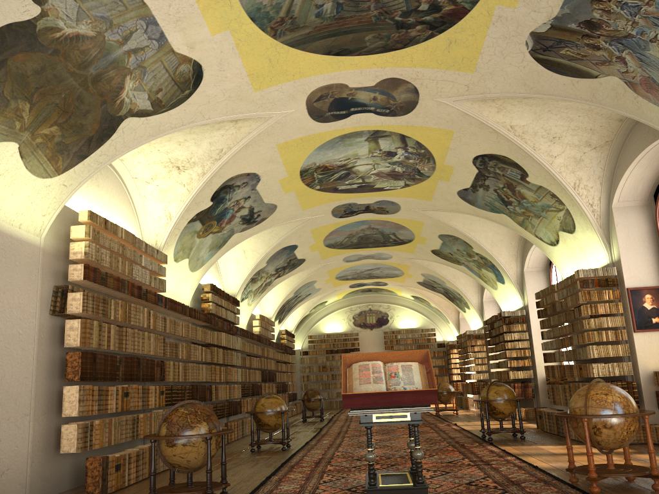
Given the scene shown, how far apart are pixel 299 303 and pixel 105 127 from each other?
78.5 ft

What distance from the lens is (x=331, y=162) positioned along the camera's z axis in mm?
15485

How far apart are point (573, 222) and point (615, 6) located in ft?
23.0

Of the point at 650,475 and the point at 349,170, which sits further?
the point at 349,170

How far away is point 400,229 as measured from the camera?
74.0ft

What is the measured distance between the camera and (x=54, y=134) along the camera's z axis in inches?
344

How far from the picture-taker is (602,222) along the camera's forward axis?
13479mm

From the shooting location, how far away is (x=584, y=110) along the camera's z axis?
11705 mm

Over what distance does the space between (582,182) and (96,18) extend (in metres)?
10.7

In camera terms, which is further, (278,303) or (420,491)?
(278,303)

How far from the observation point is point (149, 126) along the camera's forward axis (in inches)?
409

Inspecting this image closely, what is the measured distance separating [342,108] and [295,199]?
5.34 meters

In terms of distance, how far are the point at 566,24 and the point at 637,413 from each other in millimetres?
5813

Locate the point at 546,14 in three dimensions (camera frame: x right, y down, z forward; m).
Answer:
(3.33, -3.75, 8.78)

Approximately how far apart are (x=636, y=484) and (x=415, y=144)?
9181mm

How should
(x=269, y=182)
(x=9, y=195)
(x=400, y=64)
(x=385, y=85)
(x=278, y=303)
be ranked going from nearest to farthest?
(x=9, y=195)
(x=400, y=64)
(x=385, y=85)
(x=269, y=182)
(x=278, y=303)

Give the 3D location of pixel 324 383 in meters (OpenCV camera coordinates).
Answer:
(-0.36, 8.15, 37.27)

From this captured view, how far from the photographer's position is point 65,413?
9.32 metres

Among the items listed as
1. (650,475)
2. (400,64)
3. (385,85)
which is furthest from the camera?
(385,85)

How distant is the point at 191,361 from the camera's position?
16.0 metres

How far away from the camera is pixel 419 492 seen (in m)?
7.41

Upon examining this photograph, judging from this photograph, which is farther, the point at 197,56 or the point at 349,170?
the point at 349,170

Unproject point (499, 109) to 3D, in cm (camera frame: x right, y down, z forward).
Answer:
(361, -317, 1209)
